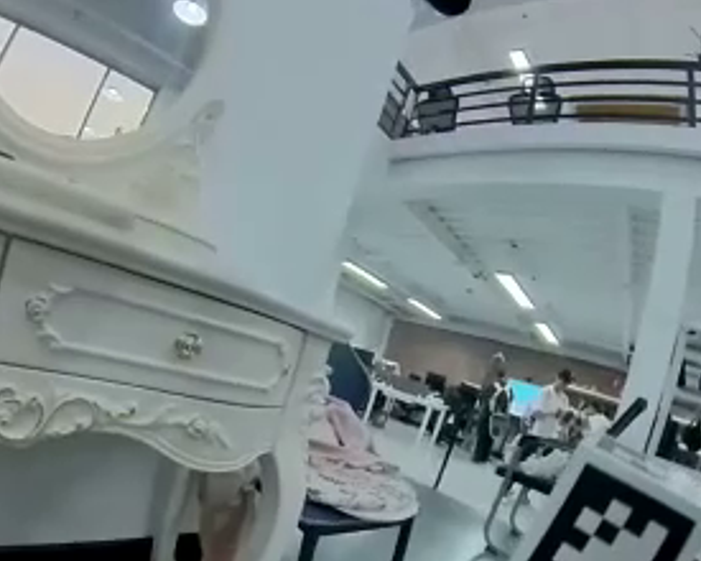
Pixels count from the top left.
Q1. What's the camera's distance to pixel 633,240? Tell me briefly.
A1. Looks like 297.9 cm.

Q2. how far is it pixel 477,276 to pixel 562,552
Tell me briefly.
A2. Around 523.6 cm.

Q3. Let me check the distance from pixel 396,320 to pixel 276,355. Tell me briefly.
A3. Approximately 584.6 cm.

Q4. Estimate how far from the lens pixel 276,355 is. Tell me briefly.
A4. Depth: 50.2 cm.

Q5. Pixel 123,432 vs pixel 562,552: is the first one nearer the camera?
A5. No.

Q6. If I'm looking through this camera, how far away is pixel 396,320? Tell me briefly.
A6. Approximately 626.3 cm.

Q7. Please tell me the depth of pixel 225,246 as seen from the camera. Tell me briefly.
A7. Somewhere near 88.8 cm.

